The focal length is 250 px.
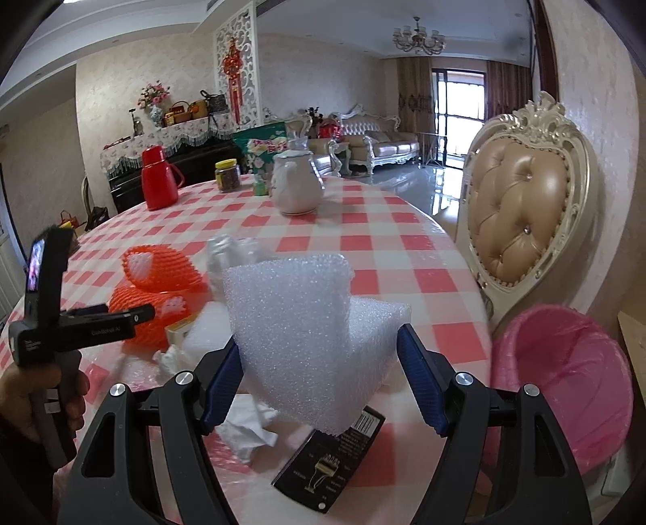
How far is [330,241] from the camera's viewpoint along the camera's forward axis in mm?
447

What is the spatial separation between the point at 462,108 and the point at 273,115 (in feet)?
12.735

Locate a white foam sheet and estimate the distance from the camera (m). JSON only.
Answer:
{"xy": [306, 322], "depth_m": 0.083}

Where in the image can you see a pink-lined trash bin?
[565, 384]

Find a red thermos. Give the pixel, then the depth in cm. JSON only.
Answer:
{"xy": [159, 184], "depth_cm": 72.2}

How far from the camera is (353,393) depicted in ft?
0.291

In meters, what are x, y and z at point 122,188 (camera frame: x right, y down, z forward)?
(-2.002, -0.764, 1.741)

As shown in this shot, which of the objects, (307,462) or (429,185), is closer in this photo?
(307,462)

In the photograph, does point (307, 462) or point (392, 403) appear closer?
point (307, 462)

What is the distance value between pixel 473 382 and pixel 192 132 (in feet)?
9.677

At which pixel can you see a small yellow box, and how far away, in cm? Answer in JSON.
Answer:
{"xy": [179, 328], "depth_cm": 21.1}

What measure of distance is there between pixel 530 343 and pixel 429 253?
0.228 meters

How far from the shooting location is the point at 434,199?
312.7cm

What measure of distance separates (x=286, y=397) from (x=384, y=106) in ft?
20.266

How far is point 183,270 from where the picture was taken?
11.42 inches

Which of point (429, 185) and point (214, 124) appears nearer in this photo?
point (214, 124)

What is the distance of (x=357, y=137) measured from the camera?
362.1 cm

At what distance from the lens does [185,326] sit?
219mm

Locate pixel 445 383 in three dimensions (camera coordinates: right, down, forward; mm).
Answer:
(41, 39, 71)

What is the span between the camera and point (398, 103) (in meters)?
4.645

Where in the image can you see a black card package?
(331, 464)

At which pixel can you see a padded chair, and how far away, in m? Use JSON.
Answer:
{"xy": [525, 222], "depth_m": 0.422}

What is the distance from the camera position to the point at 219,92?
7.521 ft
